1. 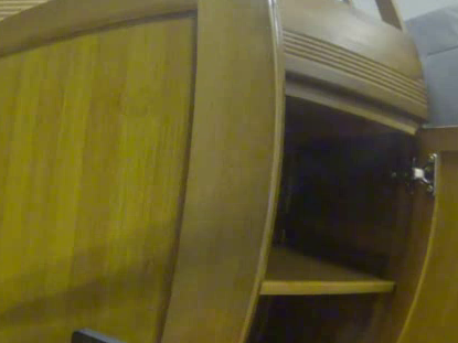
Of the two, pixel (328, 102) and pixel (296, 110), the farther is pixel (296, 110).
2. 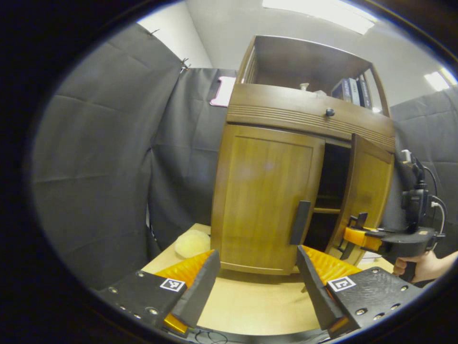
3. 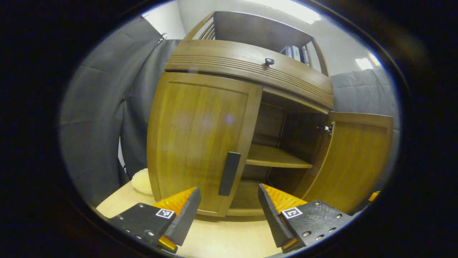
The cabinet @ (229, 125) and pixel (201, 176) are 19 cm apart.
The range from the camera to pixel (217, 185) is 32 cm.
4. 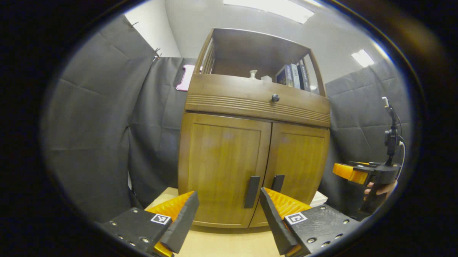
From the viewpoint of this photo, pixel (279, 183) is 30 cm away.
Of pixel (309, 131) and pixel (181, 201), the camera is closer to pixel (181, 201).
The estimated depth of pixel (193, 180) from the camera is 29 cm.
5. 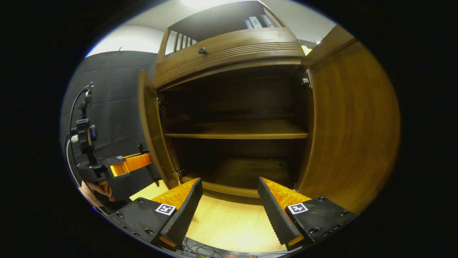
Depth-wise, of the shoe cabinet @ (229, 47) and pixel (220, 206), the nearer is the shoe cabinet @ (229, 47).
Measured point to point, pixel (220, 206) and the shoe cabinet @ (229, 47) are 69 cm apart.
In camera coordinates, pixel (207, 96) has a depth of 64 cm.
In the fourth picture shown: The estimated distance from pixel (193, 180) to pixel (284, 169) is 26 cm.
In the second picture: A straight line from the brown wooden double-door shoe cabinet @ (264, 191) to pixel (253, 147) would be 11 cm long.
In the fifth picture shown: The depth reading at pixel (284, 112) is 54 cm.
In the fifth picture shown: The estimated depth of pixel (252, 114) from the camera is 59 cm.
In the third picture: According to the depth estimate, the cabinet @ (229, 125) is 29 cm from the camera.
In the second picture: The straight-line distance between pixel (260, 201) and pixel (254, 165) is 10 cm.
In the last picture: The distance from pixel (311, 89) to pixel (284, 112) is 36 cm.
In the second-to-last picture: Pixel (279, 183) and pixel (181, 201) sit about 29 cm from each other.
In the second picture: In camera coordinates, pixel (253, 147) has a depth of 33 cm.
